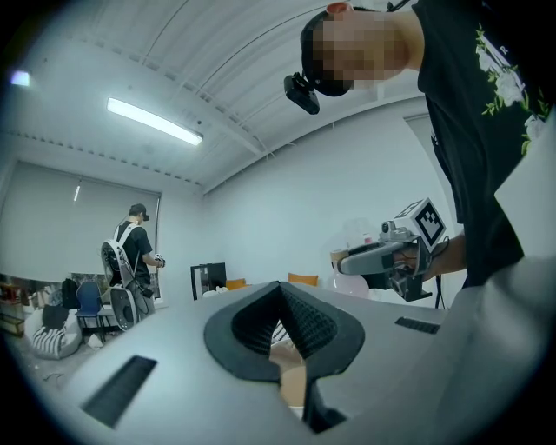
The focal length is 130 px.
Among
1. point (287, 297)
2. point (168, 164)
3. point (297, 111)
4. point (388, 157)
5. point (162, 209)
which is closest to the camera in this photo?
point (287, 297)

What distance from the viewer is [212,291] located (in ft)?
6.594

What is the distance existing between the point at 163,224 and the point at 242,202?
184.3cm

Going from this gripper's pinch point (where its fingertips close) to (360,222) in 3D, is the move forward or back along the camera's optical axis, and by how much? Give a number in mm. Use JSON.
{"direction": "forward", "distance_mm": 1065}

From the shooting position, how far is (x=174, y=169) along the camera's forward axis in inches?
89.01

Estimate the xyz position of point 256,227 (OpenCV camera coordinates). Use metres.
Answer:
(-0.383, 0.110, 2.232)

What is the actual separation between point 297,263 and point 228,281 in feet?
4.771

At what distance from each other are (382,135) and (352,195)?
99.4 cm

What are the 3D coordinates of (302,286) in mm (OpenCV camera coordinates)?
(19, 53, 99)

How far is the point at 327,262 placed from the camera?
5.106 ft

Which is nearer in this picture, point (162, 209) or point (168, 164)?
point (168, 164)

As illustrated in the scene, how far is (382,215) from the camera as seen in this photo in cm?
128.3

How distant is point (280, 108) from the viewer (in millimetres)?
1511

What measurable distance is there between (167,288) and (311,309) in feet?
11.040

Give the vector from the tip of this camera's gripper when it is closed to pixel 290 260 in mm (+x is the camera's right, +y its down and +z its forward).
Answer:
(159, 513, 1718)

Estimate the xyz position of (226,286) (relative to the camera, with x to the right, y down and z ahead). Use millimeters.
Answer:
(-989, 1233, 2217)

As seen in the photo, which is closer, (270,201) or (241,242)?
(270,201)

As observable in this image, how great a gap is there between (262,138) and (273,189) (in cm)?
91.9

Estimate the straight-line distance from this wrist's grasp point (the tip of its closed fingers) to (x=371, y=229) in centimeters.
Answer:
162.5

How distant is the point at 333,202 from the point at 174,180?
339.0 centimetres

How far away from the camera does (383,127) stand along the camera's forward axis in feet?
4.258

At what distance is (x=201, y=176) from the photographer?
2752 millimetres

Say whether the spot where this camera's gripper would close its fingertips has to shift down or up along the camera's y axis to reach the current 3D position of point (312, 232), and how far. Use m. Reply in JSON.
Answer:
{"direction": "down", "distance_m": 0.101}

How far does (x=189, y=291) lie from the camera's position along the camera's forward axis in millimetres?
2438

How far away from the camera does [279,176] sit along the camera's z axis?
2.113 metres

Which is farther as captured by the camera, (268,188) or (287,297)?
(268,188)

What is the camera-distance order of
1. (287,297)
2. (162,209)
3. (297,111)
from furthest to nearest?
(162,209)
(297,111)
(287,297)
